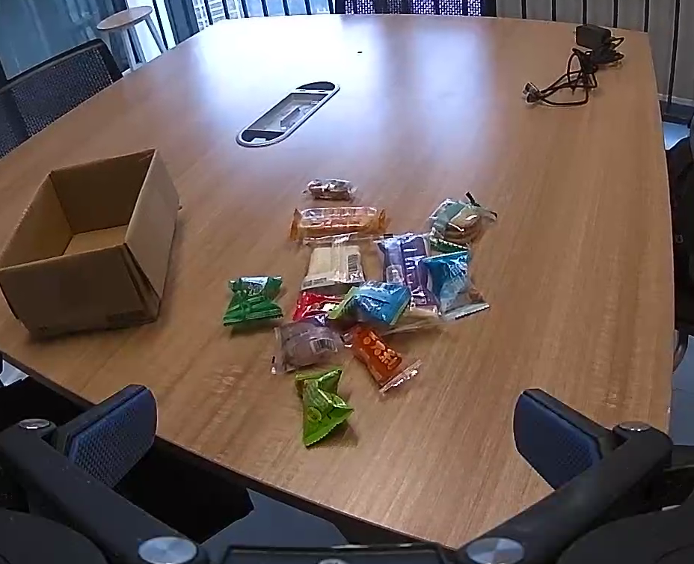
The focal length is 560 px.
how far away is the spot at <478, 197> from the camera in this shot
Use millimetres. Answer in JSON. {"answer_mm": 647}
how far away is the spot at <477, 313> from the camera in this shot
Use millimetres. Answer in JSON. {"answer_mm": 504}
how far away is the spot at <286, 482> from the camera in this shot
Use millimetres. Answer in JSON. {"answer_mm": 396}
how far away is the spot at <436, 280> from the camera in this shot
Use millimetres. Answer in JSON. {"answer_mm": 519}
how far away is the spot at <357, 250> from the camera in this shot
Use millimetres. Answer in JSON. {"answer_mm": 564}
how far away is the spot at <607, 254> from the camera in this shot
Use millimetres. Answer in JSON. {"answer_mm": 538}
